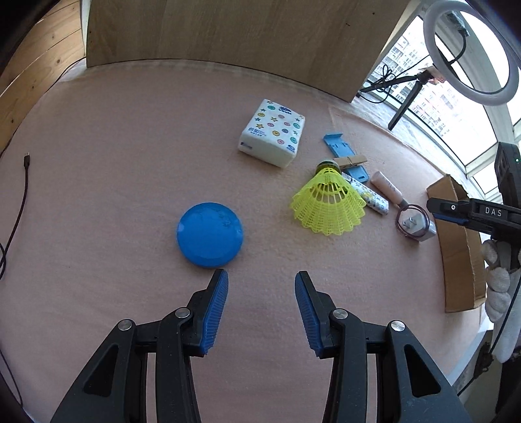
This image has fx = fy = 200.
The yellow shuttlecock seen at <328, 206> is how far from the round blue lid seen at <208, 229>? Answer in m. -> 0.104 m
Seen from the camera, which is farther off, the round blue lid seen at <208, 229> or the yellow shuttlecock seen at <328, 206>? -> The yellow shuttlecock
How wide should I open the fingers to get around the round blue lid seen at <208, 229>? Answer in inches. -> 1.9 in
